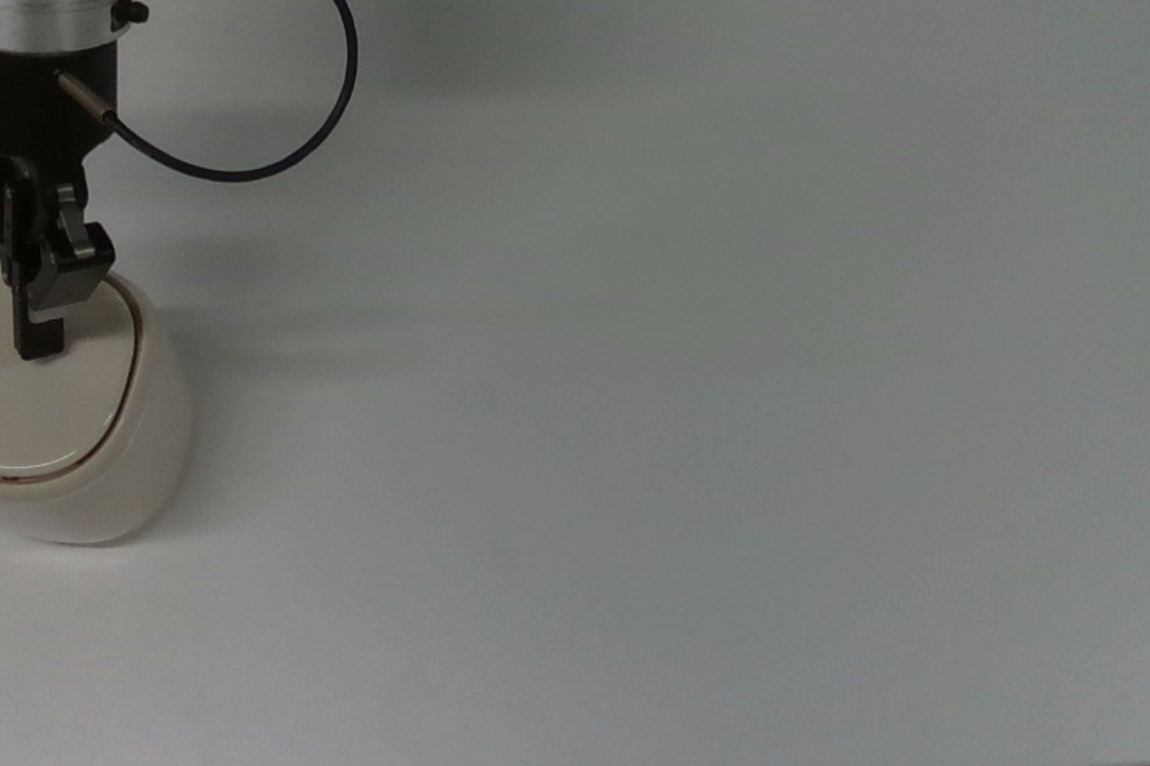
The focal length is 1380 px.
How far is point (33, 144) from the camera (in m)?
0.623
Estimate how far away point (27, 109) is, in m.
0.615
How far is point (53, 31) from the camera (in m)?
0.596
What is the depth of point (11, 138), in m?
0.620
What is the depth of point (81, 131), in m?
0.634
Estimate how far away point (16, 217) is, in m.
0.653
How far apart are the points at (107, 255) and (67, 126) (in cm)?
6.2
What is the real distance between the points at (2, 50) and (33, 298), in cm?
12.7
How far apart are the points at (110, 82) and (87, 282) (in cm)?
9.6
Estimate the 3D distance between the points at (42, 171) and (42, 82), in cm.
4.5
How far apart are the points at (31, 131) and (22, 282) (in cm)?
9.5
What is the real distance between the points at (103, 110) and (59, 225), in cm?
5.7
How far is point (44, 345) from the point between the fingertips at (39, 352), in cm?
1.6
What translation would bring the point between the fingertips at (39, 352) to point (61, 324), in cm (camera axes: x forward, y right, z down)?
-1.5, 1.7, -1.6
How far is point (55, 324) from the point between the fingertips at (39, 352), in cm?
2.8
